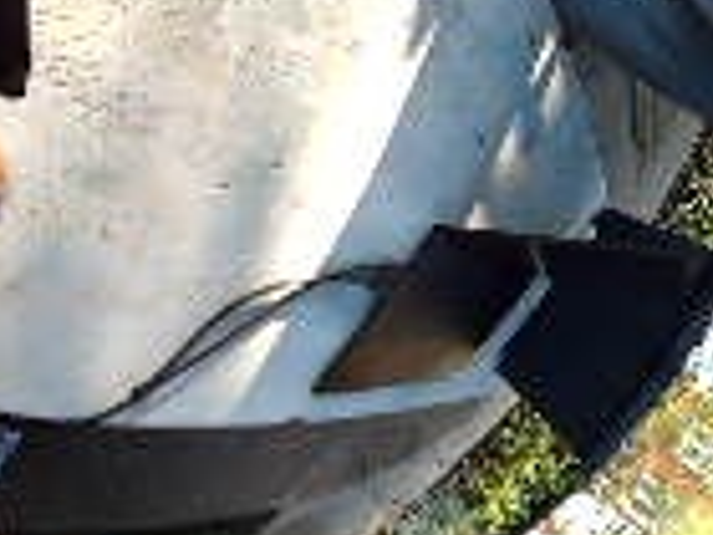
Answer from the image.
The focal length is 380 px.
[request] The spot at pixel column 165, row 338 is how far from the camera in metres? Roughly is fine.
[reply] ~0.29 m.
[request] How far is the spot at pixel column 445, row 374 from the black box at column 618, row 328 in metres? Roughly is fine.
[reply] ~0.33 m.
[request] How far does the camera sit from the spot at pixel column 364, row 43 in metres? Roughly is fine.
[reply] ~0.23 m.
[request] Can you tell me whether the black box at column 618, row 328 or the spot at pixel column 303, row 435 is closer to the camera?
[reply] The black box at column 618, row 328.
[request] Nearer to camera: the spot at pixel column 134, row 165, or the spot at pixel column 471, row 129?
[reply] The spot at pixel column 134, row 165.
